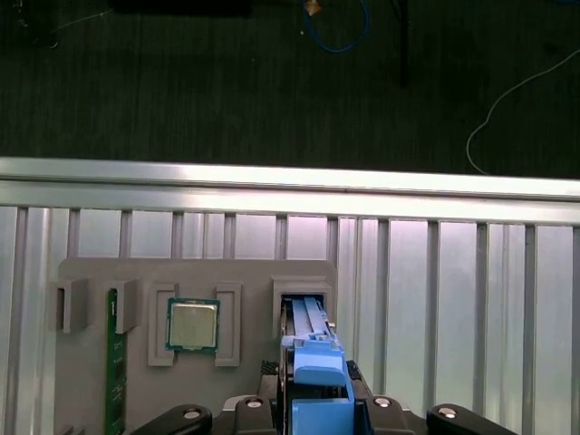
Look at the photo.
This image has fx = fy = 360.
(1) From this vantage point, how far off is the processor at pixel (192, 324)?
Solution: Approx. 25.1 centimetres
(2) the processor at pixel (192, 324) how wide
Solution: Approx. 3.6 centimetres
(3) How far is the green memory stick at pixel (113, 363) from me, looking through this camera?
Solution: Approx. 24.4 centimetres
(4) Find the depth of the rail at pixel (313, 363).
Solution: Approx. 12.7 centimetres
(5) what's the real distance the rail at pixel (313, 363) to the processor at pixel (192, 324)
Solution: Approx. 14.7 centimetres
